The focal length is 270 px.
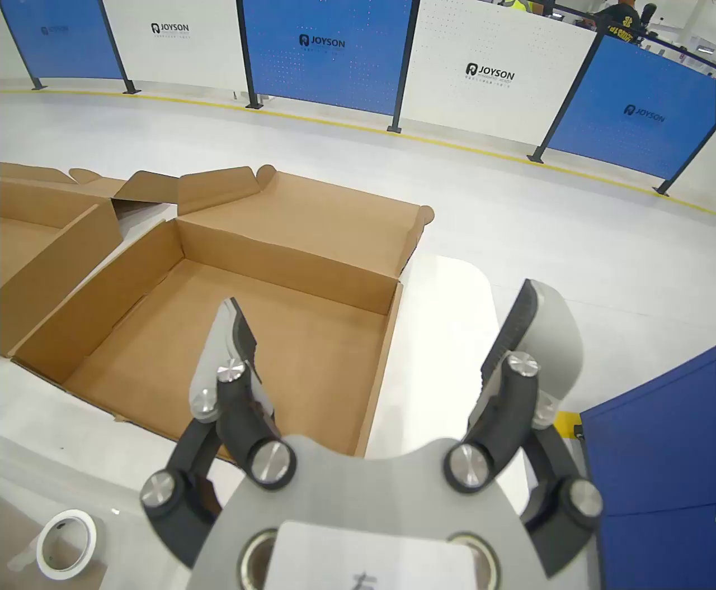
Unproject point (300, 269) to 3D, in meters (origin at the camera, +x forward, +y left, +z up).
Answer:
(0.344, 0.085, 0.014)

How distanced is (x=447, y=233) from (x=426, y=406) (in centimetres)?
158.6

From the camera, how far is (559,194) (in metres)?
2.36

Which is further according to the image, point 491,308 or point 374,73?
point 374,73

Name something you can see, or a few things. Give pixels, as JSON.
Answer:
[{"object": "white ring", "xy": [87, 529]}]

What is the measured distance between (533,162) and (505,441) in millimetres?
3484

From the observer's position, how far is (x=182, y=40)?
2372 millimetres

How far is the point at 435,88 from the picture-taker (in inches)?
97.97

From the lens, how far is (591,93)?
2241mm

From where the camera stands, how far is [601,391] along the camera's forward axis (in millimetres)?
1089

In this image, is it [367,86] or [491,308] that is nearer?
[491,308]

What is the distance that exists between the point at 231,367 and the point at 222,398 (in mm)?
11

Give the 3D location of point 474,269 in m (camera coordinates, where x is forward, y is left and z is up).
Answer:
(0.458, -0.182, 0.017)

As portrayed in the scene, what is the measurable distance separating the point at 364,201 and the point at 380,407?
370 mm

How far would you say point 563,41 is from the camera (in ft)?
6.71

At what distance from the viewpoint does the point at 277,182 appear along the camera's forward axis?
524 millimetres

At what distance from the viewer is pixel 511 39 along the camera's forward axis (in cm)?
211.4

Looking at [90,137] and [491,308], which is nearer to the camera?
[491,308]
